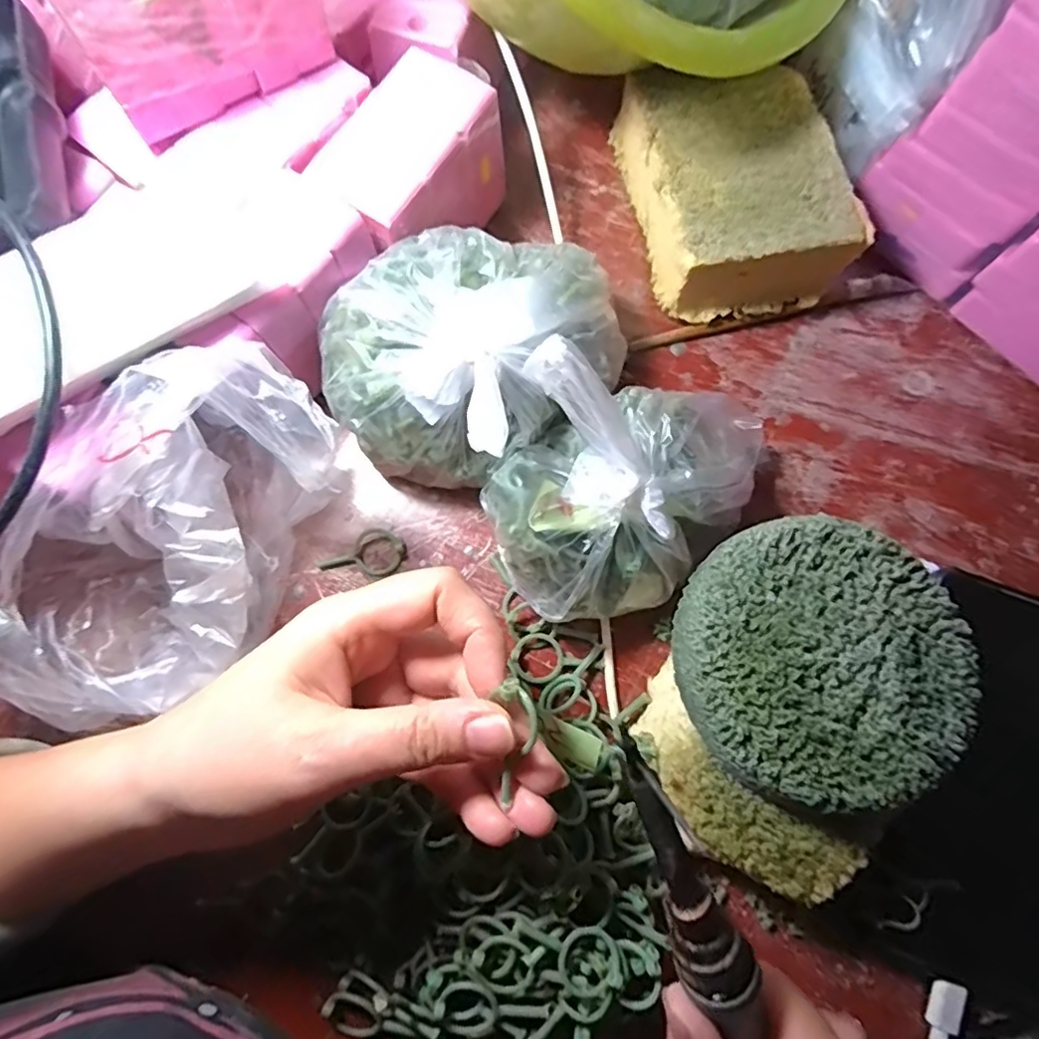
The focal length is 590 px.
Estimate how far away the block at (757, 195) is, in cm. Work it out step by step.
Opposite edges: (628, 200), (861, 200)
Physical size: about 11.9 cm
Apparent size = 861 - 628 = 233 px
Distance from the camera = focal length * physical size / apparent size = 590 * 11.9 / 233 = 30.1 cm
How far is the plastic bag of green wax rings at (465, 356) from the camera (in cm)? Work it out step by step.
Opposite edges: (320, 358), (626, 358)
Physical size: about 13.6 cm
Apparent size = 626 - 320 = 306 px
Distance from the camera = focal length * physical size / apparent size = 590 * 13.6 / 306 = 26.2 cm
